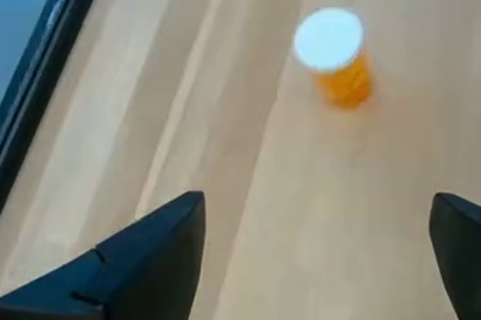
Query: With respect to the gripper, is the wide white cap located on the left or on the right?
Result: right
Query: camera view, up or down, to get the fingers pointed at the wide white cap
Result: up
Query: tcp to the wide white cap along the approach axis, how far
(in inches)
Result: approx. 8.4 in
